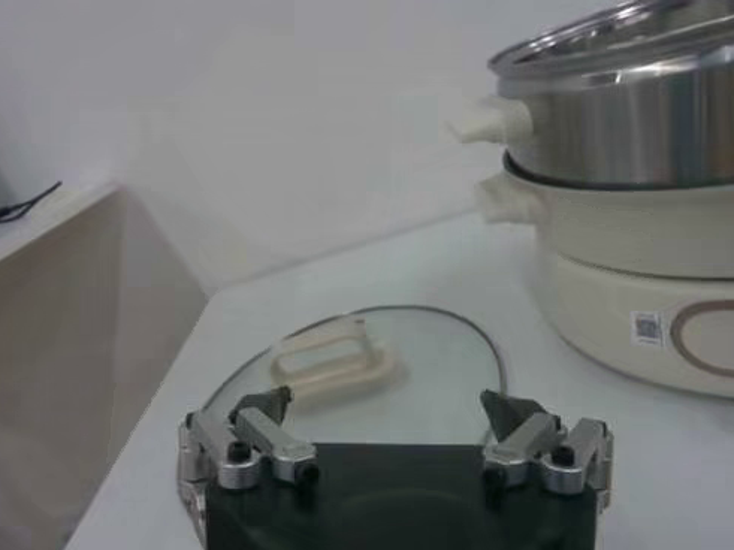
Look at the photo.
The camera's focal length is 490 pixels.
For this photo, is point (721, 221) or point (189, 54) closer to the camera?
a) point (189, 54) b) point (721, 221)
b)
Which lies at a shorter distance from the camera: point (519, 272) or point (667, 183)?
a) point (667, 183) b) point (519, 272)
a)
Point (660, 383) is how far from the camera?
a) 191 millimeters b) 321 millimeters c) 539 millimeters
b)
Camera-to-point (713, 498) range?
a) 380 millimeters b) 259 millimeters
b)
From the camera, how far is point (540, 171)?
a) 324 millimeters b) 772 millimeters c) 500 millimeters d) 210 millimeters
a)
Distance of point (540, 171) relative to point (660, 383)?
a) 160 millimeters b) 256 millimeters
a)
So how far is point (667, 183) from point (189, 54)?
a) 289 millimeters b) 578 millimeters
b)
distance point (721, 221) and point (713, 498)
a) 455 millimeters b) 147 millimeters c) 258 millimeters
b)
